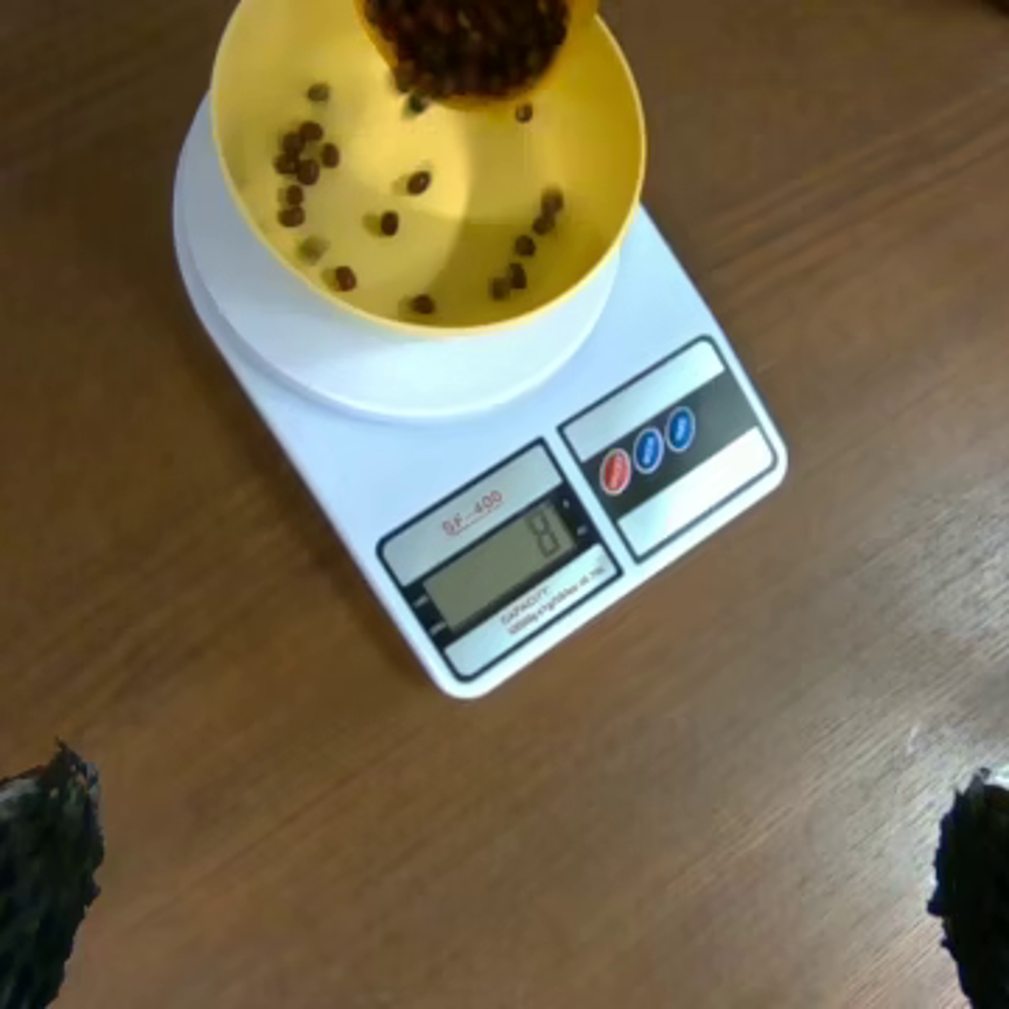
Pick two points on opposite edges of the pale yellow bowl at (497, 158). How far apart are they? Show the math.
Actual span: about 11.7 cm
Opposite edges: (220, 155), (639, 188)
Apparent span = sqrt((639 - 220)^2 + (188 - 155)^2) = 420 px
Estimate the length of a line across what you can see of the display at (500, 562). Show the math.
Actual span: about 5.1 cm
Opposite edges: (438, 606), (563, 520)
Apparent span = sqrt((563 - 438)^2 + (606 - 520)^2) = 152 px
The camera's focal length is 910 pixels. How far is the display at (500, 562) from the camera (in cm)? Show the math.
Depth = focal length * actual span / apparent span = 910 * 5.1 / 152 = 30.5 cm
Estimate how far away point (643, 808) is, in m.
0.326
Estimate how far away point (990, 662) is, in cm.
36.3
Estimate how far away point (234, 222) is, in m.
0.278
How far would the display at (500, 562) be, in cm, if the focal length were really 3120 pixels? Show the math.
Depth = focal length * actual span / apparent span = 3120 * 5.1 / 152 = 104.7 cm
